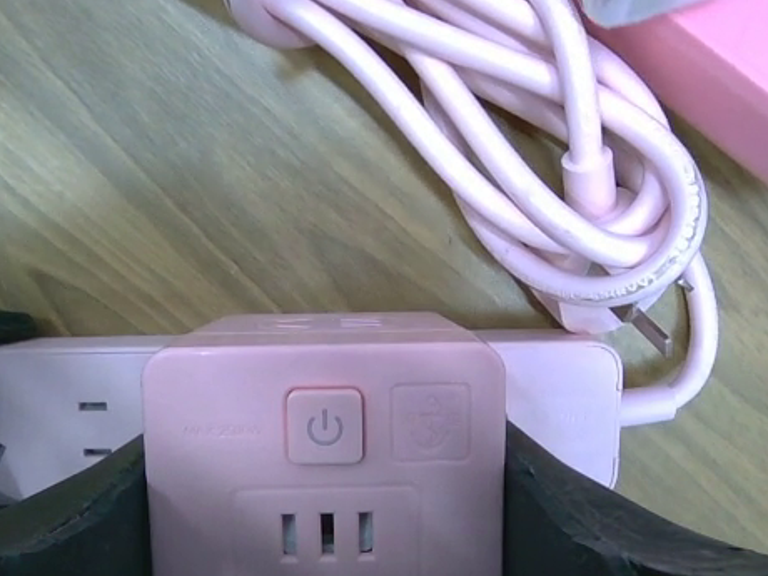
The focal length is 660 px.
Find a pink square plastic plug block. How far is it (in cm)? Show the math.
Position in the image: (326, 449)
Endpoints: (150, 504), (502, 493)
Apparent size = sqrt((502 - 150)**2 + (504 - 493)**2) = 352 px
True size ~ 5.7 cm
Depth = focal length * true size / apparent size = 660 * 5.7 / 352 = 10.7 cm
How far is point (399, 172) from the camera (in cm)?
18.1
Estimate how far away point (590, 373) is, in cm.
16.8
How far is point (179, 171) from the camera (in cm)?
18.2
